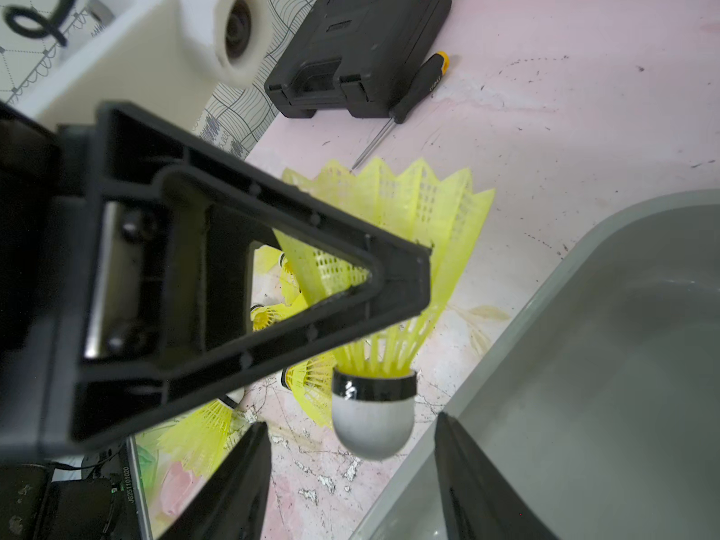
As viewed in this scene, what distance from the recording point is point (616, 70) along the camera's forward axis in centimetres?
26.3

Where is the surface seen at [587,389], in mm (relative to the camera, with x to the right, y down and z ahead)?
(138, 68, 190)

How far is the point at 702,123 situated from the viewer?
8.58 inches

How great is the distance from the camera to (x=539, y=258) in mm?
235

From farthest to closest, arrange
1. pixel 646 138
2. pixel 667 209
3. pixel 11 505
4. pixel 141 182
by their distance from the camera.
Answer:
1. pixel 11 505
2. pixel 646 138
3. pixel 667 209
4. pixel 141 182

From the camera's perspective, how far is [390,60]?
1.114 feet

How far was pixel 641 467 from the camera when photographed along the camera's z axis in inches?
6.62

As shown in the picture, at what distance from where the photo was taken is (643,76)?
0.820 ft

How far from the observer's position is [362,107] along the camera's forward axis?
1.239 feet

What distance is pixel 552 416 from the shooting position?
192 mm

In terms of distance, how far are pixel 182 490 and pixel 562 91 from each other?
0.52 m

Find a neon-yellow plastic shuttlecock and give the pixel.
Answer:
[451, 236]

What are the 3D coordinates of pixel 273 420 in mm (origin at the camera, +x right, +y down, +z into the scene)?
(-85, 136, 293)

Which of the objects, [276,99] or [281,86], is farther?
[276,99]

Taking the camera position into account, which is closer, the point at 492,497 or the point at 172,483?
the point at 492,497

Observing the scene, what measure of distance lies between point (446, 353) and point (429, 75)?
29.1cm

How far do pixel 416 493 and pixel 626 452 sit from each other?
0.12m

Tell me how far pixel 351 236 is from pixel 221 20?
0.273 ft
